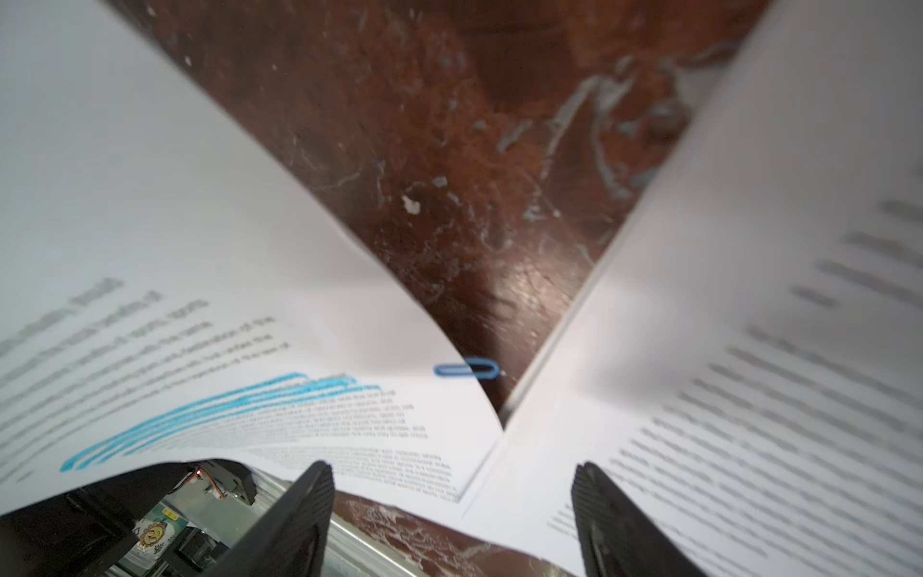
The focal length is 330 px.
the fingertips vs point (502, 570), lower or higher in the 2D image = higher
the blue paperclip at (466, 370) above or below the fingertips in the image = above
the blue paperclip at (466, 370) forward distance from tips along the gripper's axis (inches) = 1.5
